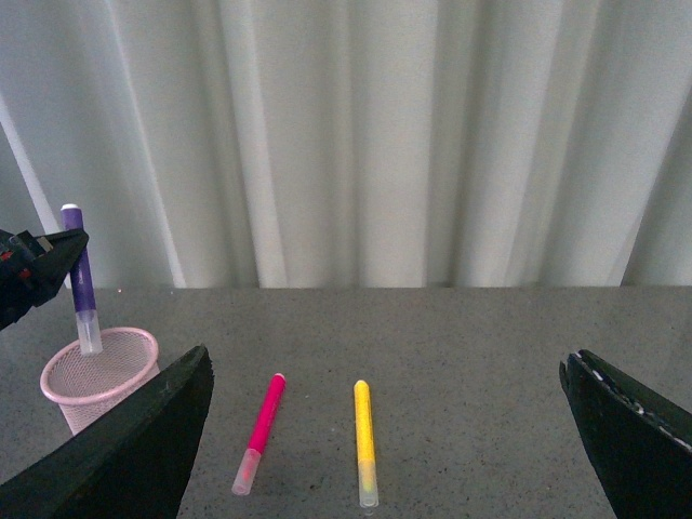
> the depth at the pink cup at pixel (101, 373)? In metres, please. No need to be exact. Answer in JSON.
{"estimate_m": 0.38}
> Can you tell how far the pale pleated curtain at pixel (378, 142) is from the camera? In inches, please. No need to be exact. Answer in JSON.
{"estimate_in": 22}
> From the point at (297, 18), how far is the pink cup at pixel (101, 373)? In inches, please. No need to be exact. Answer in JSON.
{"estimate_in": 17}
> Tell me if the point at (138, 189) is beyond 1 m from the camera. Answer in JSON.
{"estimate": false}
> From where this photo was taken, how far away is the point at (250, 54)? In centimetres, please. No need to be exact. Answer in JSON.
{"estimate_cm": 49}
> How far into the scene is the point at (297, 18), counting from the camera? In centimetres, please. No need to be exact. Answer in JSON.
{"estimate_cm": 48}
